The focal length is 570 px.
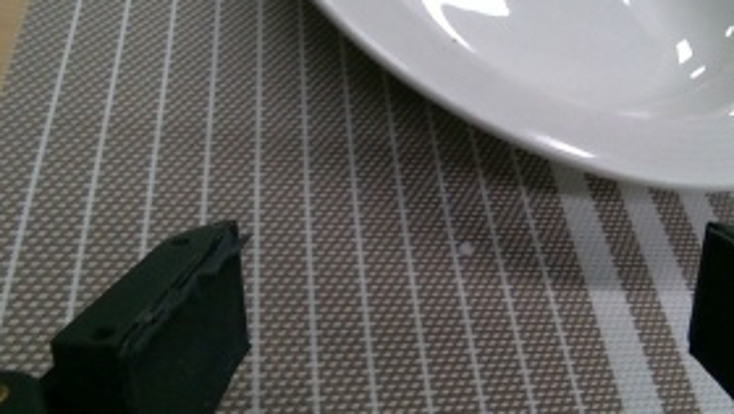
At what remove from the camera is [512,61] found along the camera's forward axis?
195 mm

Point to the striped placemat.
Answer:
[389, 300]

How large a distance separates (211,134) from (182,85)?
0.063 ft

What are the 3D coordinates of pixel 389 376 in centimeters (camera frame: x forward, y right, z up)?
(13.1, 0.5, -3.9)

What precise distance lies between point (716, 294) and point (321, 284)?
0.09 m

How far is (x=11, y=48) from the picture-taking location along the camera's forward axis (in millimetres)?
163

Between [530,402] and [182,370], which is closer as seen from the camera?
[182,370]

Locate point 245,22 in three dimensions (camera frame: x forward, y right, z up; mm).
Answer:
(183, -38, 58)

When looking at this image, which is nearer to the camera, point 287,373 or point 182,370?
point 182,370

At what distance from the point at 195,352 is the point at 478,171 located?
111 mm

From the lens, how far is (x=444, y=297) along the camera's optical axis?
0.14 metres

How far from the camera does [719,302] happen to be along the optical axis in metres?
0.08

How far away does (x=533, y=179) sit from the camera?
6.69 inches

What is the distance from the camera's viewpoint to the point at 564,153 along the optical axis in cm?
12.6

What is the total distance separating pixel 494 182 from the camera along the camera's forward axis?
0.17 m

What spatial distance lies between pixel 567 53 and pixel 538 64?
0.02 meters

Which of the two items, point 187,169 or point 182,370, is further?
point 187,169

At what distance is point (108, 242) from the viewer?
0.14 m
